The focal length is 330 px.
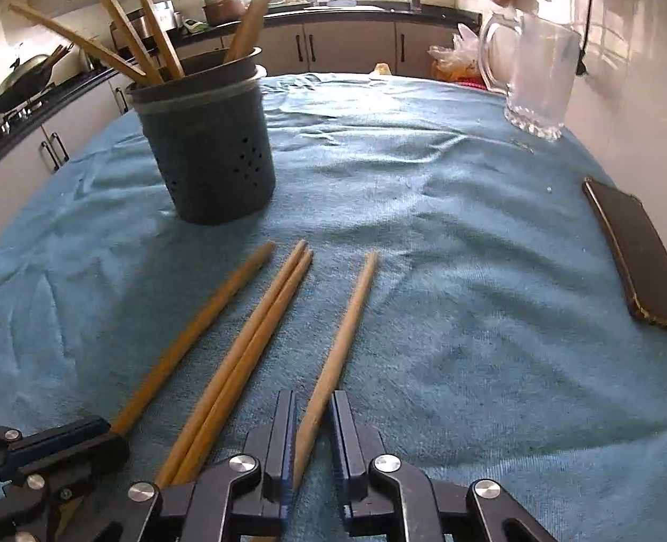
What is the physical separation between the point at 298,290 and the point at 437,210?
0.105m

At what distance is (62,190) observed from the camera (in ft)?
0.917

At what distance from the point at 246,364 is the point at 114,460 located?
0.074m

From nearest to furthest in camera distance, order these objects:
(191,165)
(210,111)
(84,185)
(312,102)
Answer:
1. (210,111)
2. (191,165)
3. (84,185)
4. (312,102)

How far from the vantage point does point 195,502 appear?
0.178ft

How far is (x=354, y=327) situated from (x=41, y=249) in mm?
283

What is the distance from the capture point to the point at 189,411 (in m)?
0.121

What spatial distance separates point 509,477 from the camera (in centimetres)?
9.7

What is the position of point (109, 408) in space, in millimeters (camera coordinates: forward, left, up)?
(119, 107, -63)

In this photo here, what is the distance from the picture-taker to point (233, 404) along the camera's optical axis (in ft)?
0.398

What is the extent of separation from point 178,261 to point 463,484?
18.8cm

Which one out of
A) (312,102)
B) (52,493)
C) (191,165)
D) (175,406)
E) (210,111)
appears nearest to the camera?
(52,493)

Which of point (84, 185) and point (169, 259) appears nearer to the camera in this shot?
point (169, 259)

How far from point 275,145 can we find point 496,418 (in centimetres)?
26.3

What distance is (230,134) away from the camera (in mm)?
164

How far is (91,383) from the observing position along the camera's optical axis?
0.418 ft

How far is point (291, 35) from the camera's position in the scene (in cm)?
109.8

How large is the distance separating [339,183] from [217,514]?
0.688ft

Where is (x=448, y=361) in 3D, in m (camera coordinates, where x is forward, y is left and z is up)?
(0.134, -0.051, -0.039)

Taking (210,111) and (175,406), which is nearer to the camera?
(175,406)

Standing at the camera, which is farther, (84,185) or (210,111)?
(84,185)

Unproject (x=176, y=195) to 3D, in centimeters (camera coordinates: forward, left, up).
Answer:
(19.0, 9.9, 5.1)

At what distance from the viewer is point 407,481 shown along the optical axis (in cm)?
6.7
